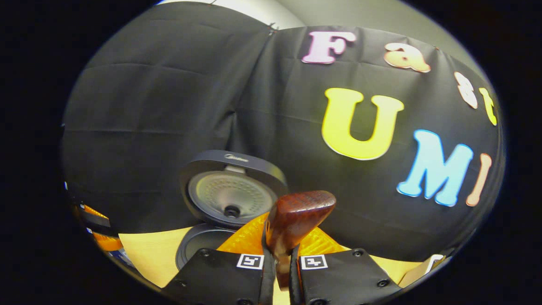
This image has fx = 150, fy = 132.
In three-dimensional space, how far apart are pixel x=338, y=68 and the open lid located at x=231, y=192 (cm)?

Looks like 76.6 cm.

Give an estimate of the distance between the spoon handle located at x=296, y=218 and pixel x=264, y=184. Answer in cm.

Estimated: 21.3 cm.

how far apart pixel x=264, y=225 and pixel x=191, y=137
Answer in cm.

Straight line: 81.3 cm.

